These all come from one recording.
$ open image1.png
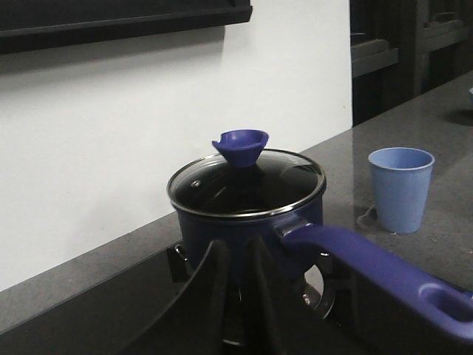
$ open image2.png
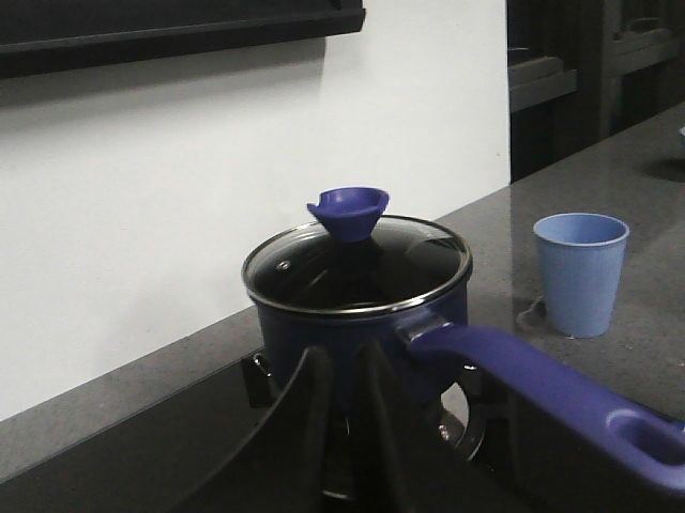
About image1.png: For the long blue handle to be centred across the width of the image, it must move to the left.
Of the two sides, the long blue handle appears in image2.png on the right.
